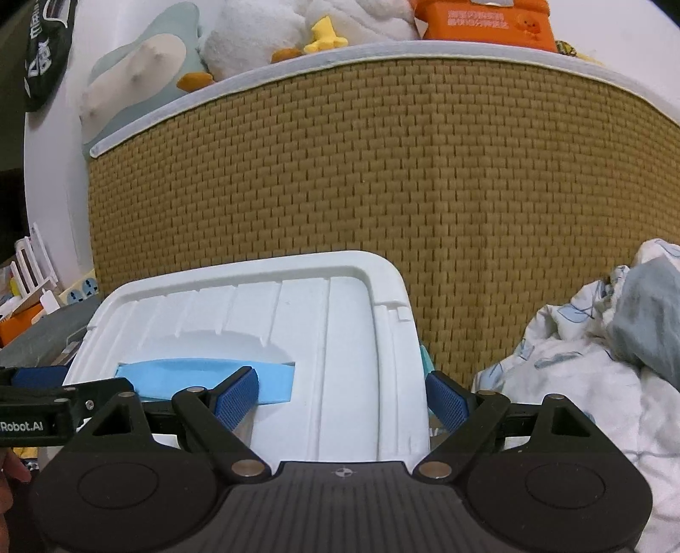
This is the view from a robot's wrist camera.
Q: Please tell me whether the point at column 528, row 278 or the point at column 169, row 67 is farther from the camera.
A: I'd go with the point at column 169, row 67.
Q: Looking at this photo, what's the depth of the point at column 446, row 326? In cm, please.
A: 32.5 centimetres or so.
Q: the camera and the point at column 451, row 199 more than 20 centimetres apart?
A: yep
